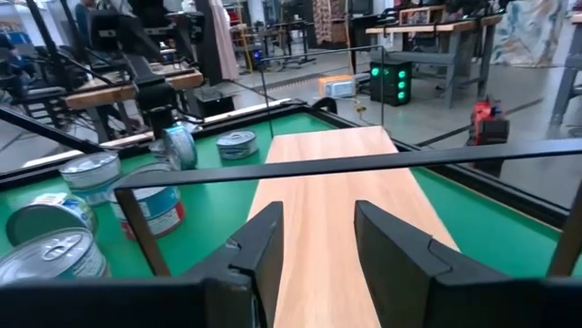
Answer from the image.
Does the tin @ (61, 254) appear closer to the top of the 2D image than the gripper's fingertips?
No.
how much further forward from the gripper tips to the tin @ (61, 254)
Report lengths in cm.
In the gripper's forward direction, the gap from the tips to the tin @ (61, 254) measures 12.1 centimetres.
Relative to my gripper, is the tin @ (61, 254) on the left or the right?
Relative to the gripper, the tin @ (61, 254) is on the left.
